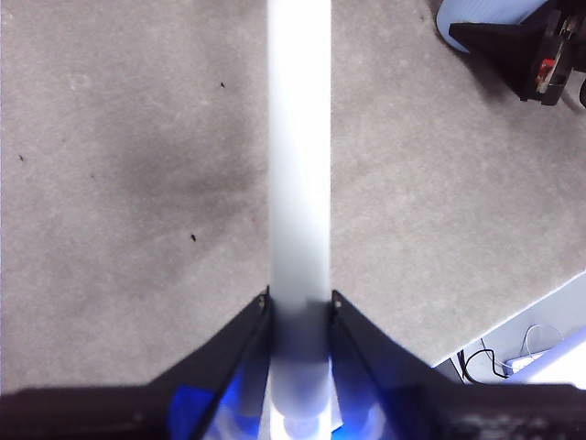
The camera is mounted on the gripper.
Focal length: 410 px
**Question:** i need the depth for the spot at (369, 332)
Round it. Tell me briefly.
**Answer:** About 10 centimetres from the camera.

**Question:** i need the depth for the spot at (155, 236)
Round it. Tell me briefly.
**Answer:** About 28 centimetres from the camera.

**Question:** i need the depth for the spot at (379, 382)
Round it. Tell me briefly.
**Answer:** About 8 centimetres from the camera.

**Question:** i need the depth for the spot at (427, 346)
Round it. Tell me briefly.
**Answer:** About 29 centimetres from the camera.

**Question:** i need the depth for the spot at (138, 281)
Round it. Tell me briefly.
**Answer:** About 27 centimetres from the camera.

